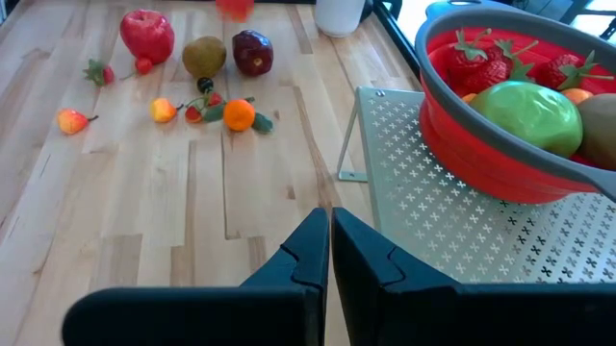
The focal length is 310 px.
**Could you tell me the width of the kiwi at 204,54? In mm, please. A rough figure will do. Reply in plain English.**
Something like 65 millimeters.

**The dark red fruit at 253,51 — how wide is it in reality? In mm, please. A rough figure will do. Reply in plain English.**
My estimate is 62 millimeters.

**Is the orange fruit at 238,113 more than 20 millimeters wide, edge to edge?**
Yes

